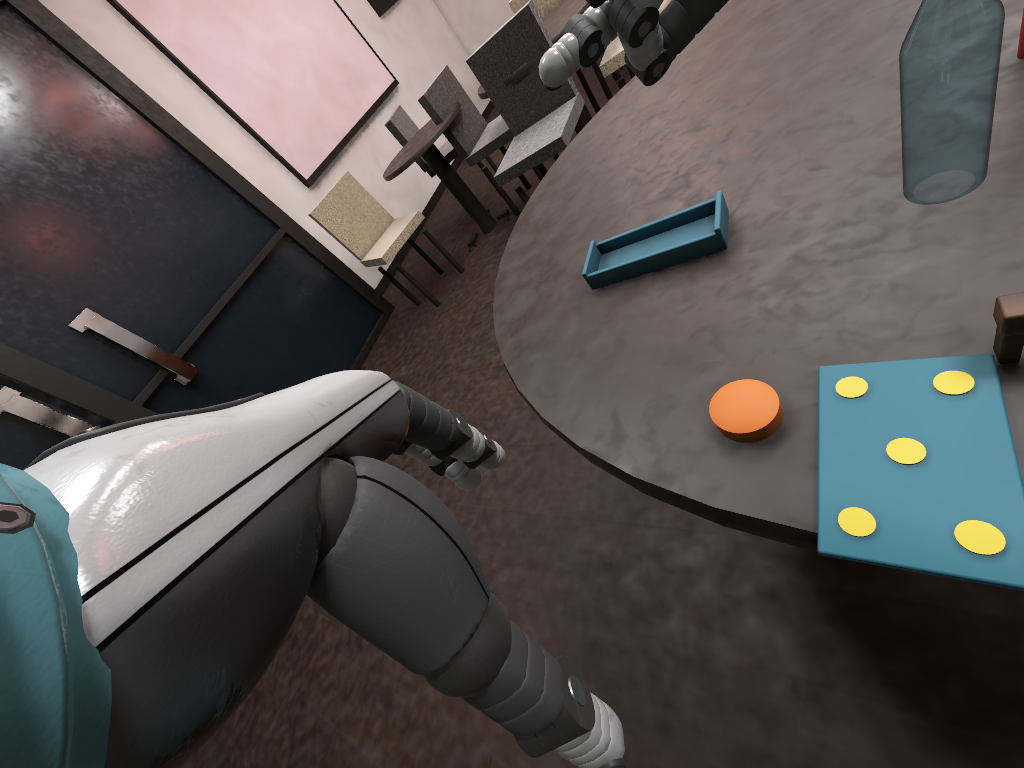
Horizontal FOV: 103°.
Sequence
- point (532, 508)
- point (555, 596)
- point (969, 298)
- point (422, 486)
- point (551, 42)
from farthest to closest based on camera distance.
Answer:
1. point (551, 42)
2. point (532, 508)
3. point (555, 596)
4. point (969, 298)
5. point (422, 486)

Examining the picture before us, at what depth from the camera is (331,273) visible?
10.394 ft

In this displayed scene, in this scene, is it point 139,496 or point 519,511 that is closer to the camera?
point 139,496

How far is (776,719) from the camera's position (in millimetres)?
805

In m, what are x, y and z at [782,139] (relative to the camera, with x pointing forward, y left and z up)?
(0.558, -0.368, 0.333)

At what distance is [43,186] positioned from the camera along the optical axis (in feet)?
6.768

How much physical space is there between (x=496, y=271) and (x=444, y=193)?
2531mm

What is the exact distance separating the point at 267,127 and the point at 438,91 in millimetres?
1679

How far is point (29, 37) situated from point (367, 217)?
1751mm

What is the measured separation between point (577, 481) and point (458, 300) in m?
1.782

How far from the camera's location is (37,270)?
2.013 meters

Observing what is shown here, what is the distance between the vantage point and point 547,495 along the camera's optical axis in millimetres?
1442

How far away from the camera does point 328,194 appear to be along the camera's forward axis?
2.716m

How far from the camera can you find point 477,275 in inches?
112.38

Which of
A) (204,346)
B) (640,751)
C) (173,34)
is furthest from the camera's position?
(173,34)

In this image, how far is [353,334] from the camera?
3.246 m

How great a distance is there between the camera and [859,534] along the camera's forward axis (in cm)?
27.7

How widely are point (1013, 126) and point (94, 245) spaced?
10.718 feet

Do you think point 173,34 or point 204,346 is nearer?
point 204,346

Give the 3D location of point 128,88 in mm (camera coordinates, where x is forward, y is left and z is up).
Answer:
(2335, 2184, 1683)

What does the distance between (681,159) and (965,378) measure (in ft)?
1.770

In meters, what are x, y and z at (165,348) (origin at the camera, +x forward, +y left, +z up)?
(2.350, 1.986, 0.204)

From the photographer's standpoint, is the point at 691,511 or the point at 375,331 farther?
the point at 375,331
